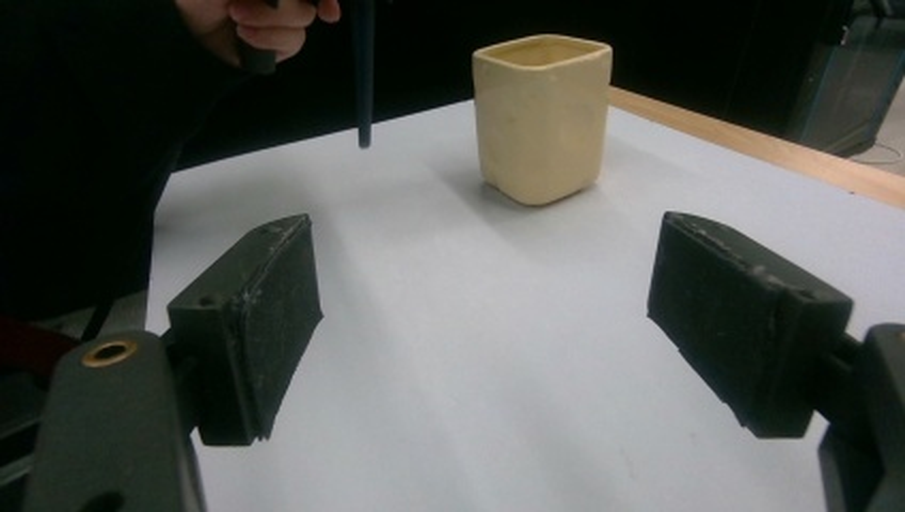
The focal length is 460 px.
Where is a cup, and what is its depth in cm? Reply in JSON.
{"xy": [538, 73], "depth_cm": 30.6}
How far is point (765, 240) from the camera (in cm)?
31.4
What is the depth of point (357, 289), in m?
0.315
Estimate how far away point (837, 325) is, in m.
0.068
